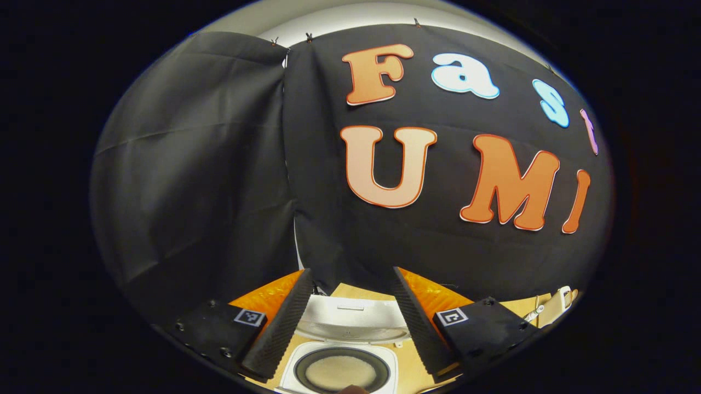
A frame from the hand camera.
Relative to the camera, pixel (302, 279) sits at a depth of 0.121m.
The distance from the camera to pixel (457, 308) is 0.062m.
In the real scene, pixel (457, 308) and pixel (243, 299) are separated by 0.127m, point to point.
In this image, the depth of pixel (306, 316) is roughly 0.146m.
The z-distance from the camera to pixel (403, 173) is 0.535m.
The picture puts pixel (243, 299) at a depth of 0.079m.
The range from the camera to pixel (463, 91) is 0.359m.
